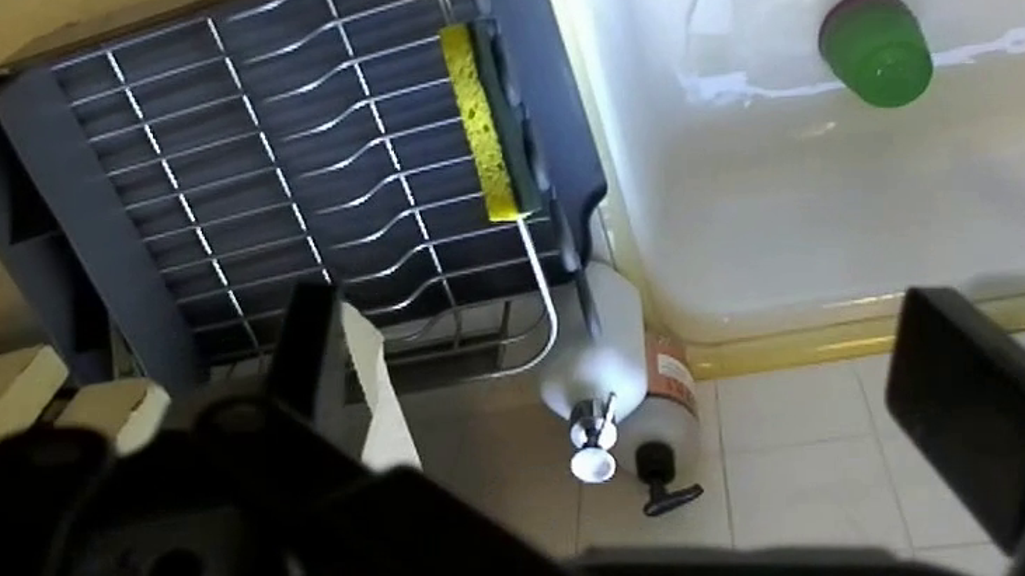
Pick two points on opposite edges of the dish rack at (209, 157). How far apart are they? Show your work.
Real size ~ 41.2 cm
Edge pixels: (26, 298), (579, 102)
Size in pixels = sqrt((579 - 26)**2 + (298 - 102)**2) = 587 px
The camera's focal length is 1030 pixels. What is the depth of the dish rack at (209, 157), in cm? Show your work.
Depth = focal length * real size / size in pixels = 1030 * 41.2 / 587 = 72.3 cm
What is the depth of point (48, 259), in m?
0.730
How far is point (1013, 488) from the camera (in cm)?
12.9
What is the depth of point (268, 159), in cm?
76.2
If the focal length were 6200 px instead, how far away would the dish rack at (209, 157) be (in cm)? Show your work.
Depth = focal length * real size / size in pixels = 6200 * 41.2 / 587 = 435.2 cm
